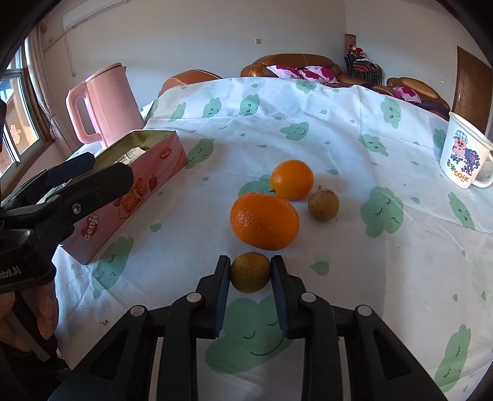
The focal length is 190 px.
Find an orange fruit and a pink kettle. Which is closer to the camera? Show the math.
Orange fruit: at (266, 221), depth ≈ 10.9 cm
Pink kettle: at (110, 102), depth ≈ 30.6 cm
Compare the depths: 10.9 < 30.6
Answer: orange fruit
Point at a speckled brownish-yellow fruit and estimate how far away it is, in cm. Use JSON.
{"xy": [250, 269], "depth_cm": 10.8}
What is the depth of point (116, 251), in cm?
15.5
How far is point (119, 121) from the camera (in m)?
0.351
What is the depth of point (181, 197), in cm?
19.5
